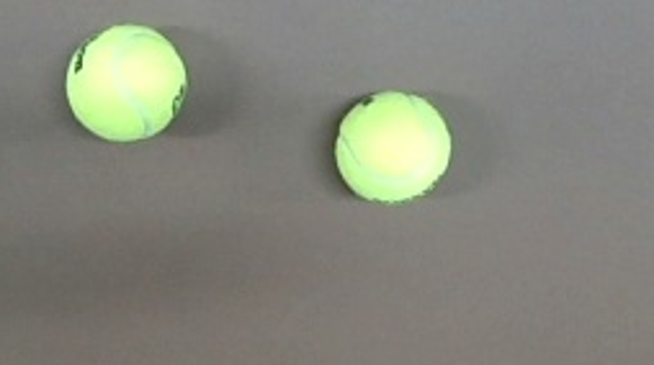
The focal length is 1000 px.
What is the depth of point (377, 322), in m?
0.64
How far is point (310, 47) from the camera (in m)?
0.61
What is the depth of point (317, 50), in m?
0.61
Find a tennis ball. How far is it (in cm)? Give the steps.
Location: (130, 80)
Opposite edges: (72, 110), (178, 57)
Size in pixels = √((178 - 72)² + (110 - 57)²) = 119 px
True size ≈ 6.6 cm
Depth = focal length · true size / size in pixels = 1000 · 6.6 / 119 = 55.5 cm
